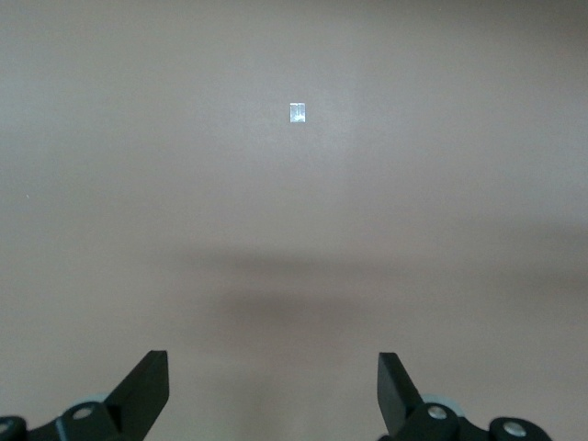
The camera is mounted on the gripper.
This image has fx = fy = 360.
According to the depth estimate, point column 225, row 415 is 25.8 inches from the camera.
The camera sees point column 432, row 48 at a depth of 21.6 inches.
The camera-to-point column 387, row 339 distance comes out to 24.6 inches.
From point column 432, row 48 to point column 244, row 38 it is 11.5 inches.
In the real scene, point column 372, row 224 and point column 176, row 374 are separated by 17.4 inches, point to point.
